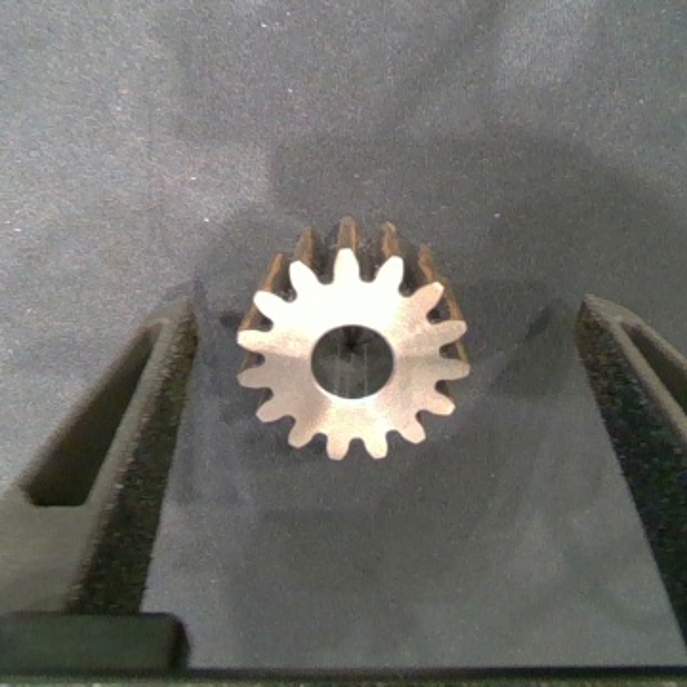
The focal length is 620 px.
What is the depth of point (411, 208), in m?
0.125
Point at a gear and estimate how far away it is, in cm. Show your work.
Location: (382, 323)
Endpoints: (252, 386), (450, 296)
Size in pixels = sqrt((450 - 252)^2 + (386 - 296)^2) = 217 px
True size ≈ 3.8 cm
Distance = focal length * true size / size in pixels = 620 * 3.8 / 217 = 10.9 cm
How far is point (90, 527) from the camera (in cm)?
7.4
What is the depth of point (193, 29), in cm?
11.3
